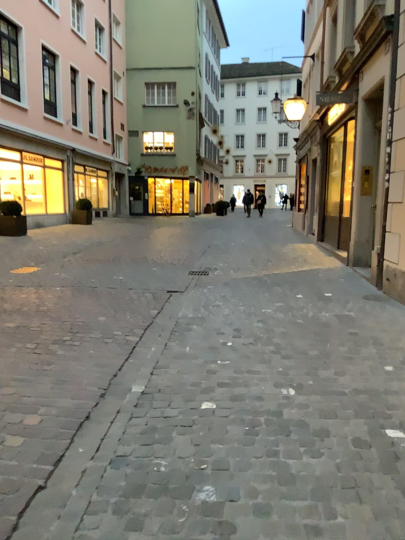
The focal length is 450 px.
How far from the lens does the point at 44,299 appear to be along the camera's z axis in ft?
15.9

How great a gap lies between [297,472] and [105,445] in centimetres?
96

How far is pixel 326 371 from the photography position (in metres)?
3.16

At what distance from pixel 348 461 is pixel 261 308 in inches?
109

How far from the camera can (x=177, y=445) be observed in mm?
2260

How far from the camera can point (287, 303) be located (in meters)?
4.99

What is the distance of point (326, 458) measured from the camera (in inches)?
84.1

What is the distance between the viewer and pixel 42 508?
1.82 m

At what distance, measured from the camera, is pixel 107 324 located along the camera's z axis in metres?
4.20

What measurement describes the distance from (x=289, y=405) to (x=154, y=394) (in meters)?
0.84

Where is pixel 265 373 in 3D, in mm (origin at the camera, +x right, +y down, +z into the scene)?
(455, 775, 3154)

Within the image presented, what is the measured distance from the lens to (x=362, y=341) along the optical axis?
3.75 metres

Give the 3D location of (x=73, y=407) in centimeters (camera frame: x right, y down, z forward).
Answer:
(-76, 85, 264)

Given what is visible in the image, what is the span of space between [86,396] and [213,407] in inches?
31.3

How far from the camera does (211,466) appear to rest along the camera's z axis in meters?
2.08

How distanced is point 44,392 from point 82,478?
3.02ft

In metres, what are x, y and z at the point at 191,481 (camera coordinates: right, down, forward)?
(-0.04, 0.96, 1.98)
